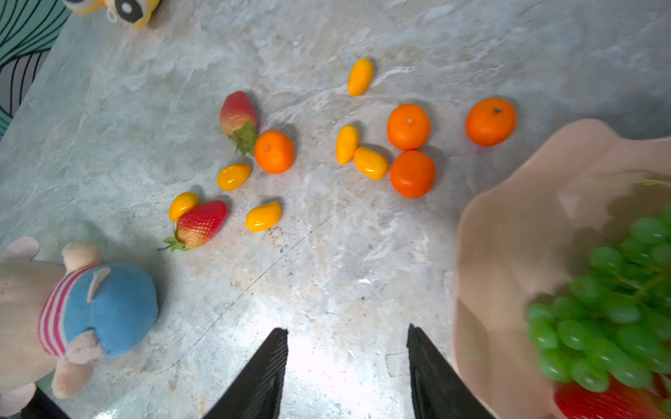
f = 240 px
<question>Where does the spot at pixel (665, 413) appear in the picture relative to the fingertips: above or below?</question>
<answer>Below.</answer>
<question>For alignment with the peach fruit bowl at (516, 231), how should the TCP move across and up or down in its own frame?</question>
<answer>Right: 15.1 centimetres, down: 2.2 centimetres.</answer>
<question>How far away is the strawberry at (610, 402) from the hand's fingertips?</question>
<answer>19.9 centimetres.</answer>
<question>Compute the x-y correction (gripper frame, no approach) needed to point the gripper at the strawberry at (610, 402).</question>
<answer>Right: 17.6 centimetres, down: 9.0 centimetres.</answer>
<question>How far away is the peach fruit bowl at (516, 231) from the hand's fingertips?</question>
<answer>19.0 centimetres.</answer>
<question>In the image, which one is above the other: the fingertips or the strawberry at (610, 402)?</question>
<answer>The fingertips.</answer>
